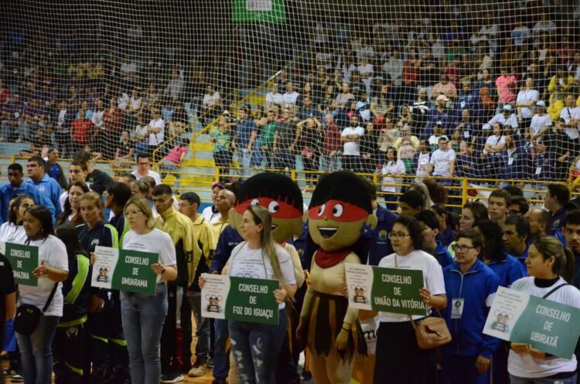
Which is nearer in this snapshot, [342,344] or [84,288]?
[342,344]

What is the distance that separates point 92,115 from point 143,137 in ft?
5.08

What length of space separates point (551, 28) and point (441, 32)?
1916mm

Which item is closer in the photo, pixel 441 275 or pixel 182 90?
pixel 441 275

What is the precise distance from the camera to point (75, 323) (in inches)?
248

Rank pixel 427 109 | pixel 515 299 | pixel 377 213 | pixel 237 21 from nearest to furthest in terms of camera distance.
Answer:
pixel 515 299, pixel 377 213, pixel 427 109, pixel 237 21

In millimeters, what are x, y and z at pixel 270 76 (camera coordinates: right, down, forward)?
(-362, -2130, 16000)

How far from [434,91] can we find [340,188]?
7.71 m

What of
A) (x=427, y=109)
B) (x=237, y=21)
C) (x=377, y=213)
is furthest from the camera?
(x=237, y=21)

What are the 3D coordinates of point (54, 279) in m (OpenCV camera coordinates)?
(-1.58, 0.58, 5.83)

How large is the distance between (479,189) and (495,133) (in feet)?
2.66

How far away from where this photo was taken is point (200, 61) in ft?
55.1

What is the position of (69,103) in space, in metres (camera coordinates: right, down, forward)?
(-4.30, -1.72, 17.02)

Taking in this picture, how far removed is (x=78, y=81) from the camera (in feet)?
57.1

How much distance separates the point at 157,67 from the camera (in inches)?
674

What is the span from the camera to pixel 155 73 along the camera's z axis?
1698 centimetres

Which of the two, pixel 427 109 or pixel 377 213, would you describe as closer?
pixel 377 213

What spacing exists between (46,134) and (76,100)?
895mm

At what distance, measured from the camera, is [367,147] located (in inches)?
505

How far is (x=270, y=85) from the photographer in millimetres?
15484

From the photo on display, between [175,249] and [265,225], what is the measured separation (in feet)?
3.45

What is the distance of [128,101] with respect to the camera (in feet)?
53.1

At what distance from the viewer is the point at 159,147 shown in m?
14.9
